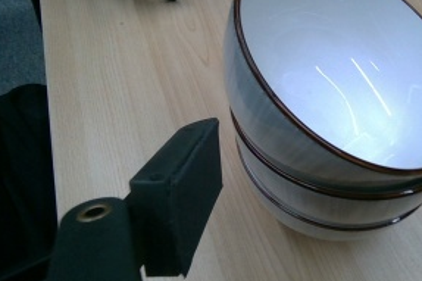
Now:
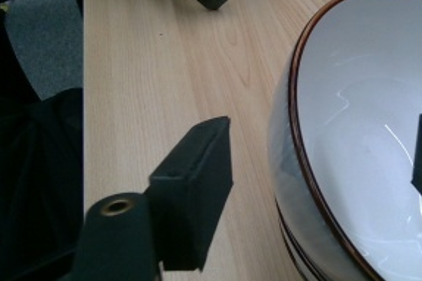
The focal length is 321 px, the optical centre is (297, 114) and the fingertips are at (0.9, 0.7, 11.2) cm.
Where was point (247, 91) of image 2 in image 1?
[207, 69]
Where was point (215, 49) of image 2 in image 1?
[175, 34]
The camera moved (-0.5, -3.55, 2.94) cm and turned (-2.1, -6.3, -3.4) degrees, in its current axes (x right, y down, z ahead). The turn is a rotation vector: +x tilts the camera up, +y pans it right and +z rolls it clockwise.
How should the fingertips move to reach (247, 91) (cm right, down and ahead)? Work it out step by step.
In image 1: (207, 69)
Lens distortion: small
Without the rotation = (207, 69) rotated by (2.1, 6.3, 3.4) degrees = (247, 54)
Shift in y = 54 - 91 = -37 px
Pixels from centre = 54 - 114 = -60 px
Depth = (focal length * move down - pixels from centre * move ahead) / shift = (321 * (-3.55) - (-60) * 2.94) / (-37) = (-1139.55 - (-176.4)) / (-37) = -963.15 / (-37) = 26.0 cm
Right of the camera = (x - centre x) * depth / focal length = (247 - 297) * 26.0 / 321 = -4.0 cm
Down from the camera = (y - centre y) * depth / focal length = (91 - 114) * 26.0 / 321 = -1.9 cm
From the fingertips = (right, down, depth) - fingertips = (-4.0, -1.9, 26.0) - (0.9, 0.7, 11.2) = (-4.9, -2.6, 14.8) cm
If I closed now, would that point be between the fingertips? no
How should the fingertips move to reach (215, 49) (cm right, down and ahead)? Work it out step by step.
In image 1: (175, 34)
Lens distortion: small
Without the rotation = (175, 34) rotated by (2.1, 6.3, 3.4) degrees = (218, 18)
Shift in y = 18 - 49 = -31 px
Pixels from centre = 18 - 114 = -96 px
Depth = (focal length * move down - pixels from centre * move ahead) / shift = (321 * (-3.55) - (-96) * 2.94) / (-31) = (-1139.55 - (-282.24)) / (-31) = -857.31 / (-31) = 27.7 cm
Right of the camera = (x - centre x) * depth / focal length = (215 - 297) * 27.7 / 321 = -7.1 cm
Down from the camera = (y - centre y) * depth / focal length = (49 - 114) * 27.7 / 321 = -5.6 cm
From the fingertips = (right, down, depth) - fingertips = (-7.1, -5.6, 27.7) - (0.9, 0.7, 11.2) = (-8.0, -6.3, 16.5) cm
If I closed now, would that point be between the fingertips? no
